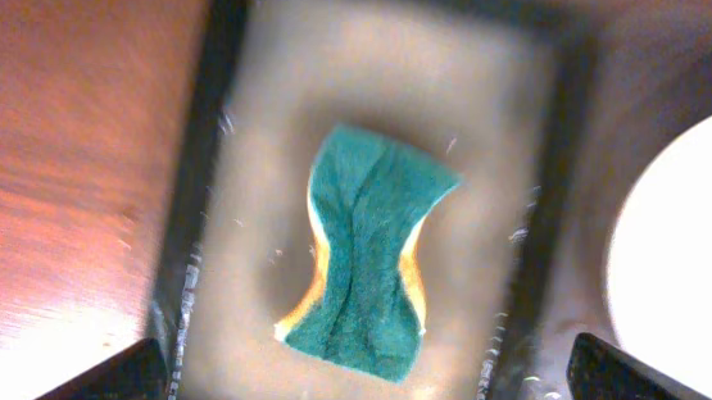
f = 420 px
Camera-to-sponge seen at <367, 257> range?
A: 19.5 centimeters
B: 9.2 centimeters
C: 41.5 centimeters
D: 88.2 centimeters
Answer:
A
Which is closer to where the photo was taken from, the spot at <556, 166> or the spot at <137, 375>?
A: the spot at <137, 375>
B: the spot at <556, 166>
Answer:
A
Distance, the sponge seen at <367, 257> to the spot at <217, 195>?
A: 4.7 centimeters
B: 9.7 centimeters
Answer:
B
